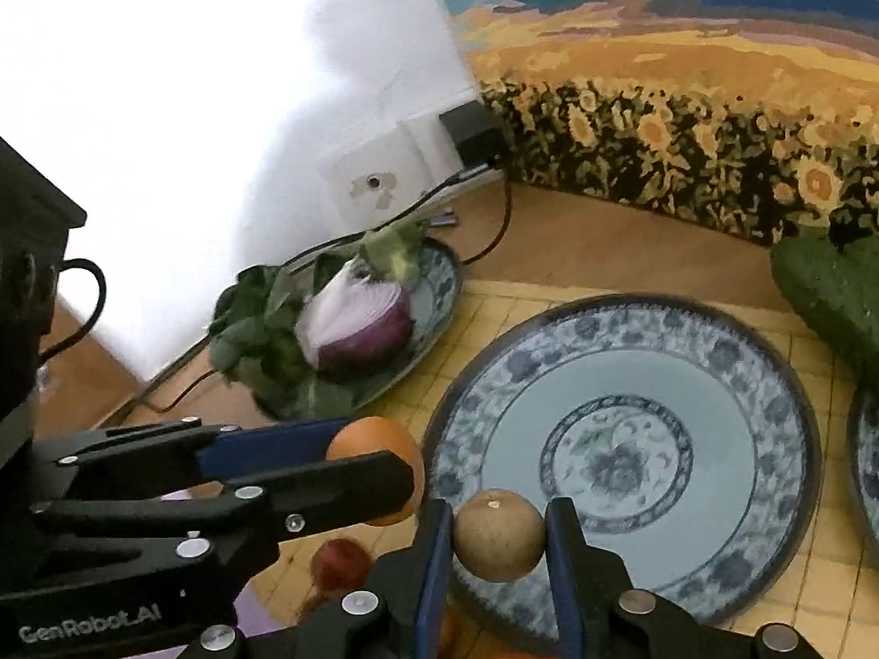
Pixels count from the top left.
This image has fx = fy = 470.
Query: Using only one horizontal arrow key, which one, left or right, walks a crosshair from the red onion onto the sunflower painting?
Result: right
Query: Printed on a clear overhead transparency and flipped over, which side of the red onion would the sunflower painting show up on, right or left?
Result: left
